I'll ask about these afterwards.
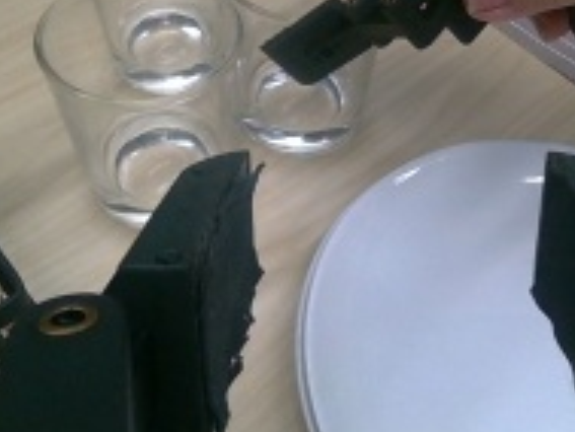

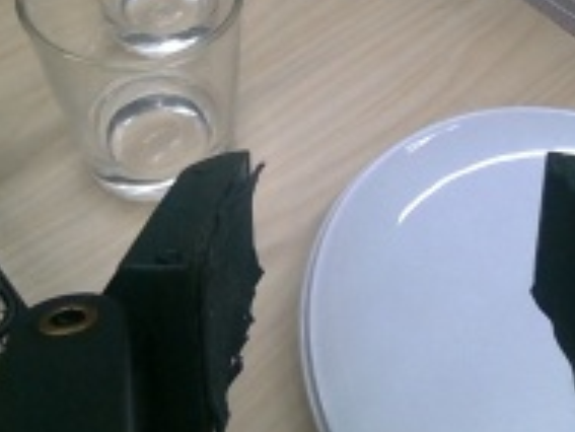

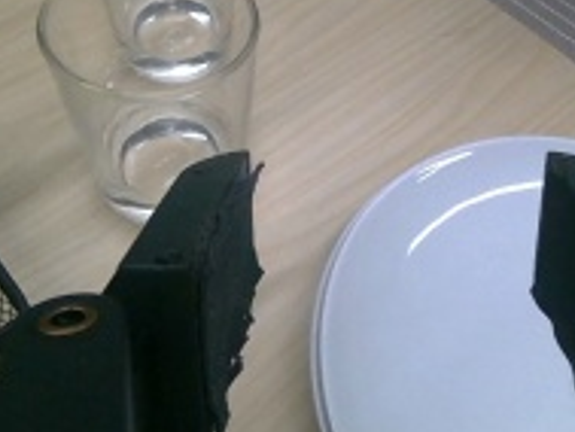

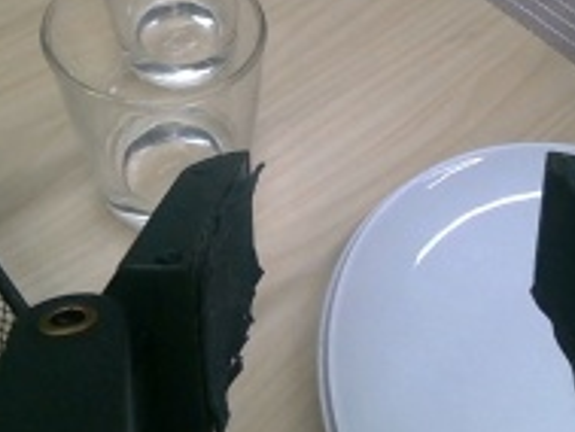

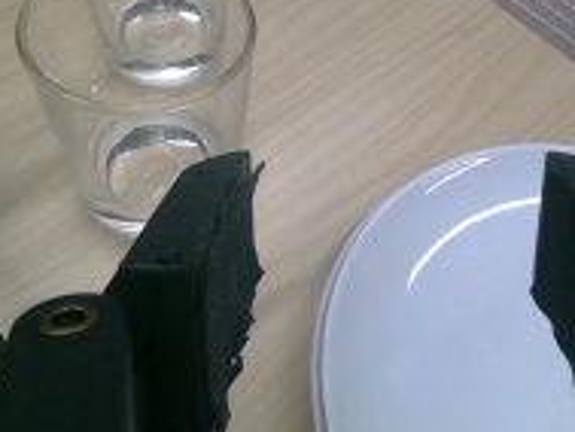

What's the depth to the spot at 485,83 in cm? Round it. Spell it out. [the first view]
Thirty-five centimetres
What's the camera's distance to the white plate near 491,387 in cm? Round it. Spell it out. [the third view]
Twenty-four centimetres
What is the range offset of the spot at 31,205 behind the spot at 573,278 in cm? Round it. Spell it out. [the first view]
Twenty-one centimetres
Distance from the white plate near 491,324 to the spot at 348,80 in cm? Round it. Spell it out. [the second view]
Fourteen centimetres
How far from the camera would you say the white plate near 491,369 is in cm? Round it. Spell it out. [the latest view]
Twenty-four centimetres
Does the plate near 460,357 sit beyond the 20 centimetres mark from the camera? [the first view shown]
Yes
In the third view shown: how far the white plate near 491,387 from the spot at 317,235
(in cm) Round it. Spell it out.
Nine centimetres
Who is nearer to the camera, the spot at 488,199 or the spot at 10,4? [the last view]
The spot at 488,199
